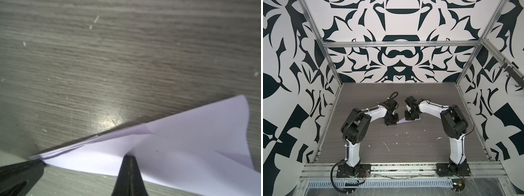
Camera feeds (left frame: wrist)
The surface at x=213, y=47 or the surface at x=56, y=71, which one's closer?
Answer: surface at x=213, y=47
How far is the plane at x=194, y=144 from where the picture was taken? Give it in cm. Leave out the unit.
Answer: 7.7
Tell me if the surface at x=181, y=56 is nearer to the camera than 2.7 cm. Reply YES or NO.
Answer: NO
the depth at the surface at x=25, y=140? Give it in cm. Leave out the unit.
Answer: 11.6
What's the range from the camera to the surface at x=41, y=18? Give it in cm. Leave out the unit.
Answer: 7.4
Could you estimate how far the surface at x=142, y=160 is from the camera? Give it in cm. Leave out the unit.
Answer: 9.0
